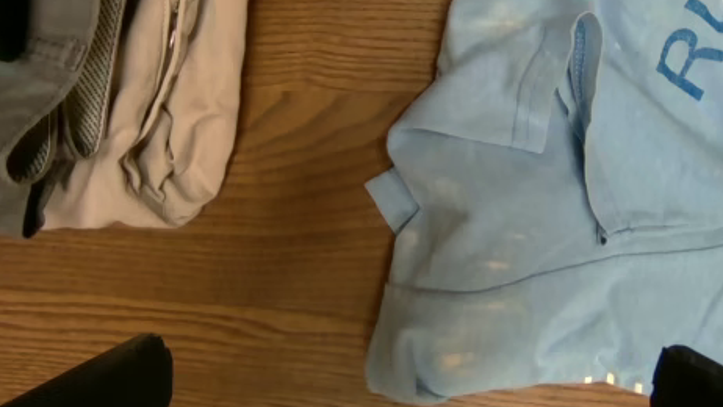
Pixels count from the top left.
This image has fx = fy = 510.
- What's the range from the camera to the spot at pixel x=241, y=335? No need to be exact.
- 301mm.
- How far is the spot at pixel x=346, y=263 to the spot at pixel x=326, y=343? No need to be exact.
- 47mm.
- What's the distance from my viewpoint to the spot at pixel x=346, y=263? No need to be exact.
- 286mm.
- What distance is the spot at pixel x=172, y=295 from the camera at? No need to be exact.
- 305mm.
- For the spot at pixel x=656, y=218 and the spot at pixel x=326, y=343, whose distance to the camera is larger?
- The spot at pixel x=326, y=343.
- Is the spot at pixel x=645, y=218 at less than 100mm from the camera? Return a boolean.
- False
- Given 100mm, is the spot at pixel x=698, y=243 nearer the camera than that? Return a boolean.
- False
